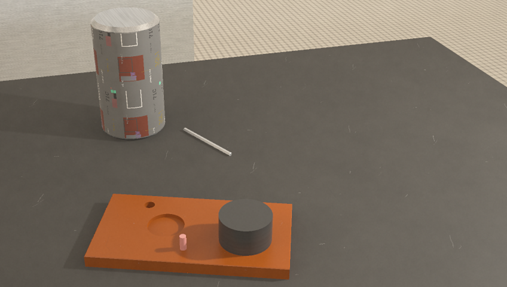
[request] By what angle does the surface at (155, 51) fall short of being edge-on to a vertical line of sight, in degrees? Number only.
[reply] 0
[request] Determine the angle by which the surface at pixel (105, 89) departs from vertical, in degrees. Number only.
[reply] 0
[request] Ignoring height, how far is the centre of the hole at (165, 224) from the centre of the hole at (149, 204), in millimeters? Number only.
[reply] 32
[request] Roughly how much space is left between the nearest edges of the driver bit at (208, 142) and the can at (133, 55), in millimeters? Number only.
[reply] 21
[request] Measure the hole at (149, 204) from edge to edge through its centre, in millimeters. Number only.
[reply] 9
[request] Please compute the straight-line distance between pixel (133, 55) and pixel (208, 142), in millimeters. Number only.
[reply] 115
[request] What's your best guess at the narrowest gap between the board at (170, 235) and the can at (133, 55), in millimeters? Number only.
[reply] 106
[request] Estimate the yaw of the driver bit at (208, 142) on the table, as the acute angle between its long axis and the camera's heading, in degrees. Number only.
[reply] 46
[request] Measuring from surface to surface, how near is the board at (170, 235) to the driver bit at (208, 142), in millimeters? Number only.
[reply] 88
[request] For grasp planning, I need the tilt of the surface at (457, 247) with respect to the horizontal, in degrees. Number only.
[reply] 0
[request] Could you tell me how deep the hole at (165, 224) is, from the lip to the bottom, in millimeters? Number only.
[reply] 3
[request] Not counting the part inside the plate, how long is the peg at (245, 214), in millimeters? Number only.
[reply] 24
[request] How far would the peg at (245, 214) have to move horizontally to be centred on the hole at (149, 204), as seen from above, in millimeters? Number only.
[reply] 93
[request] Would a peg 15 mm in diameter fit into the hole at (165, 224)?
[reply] yes
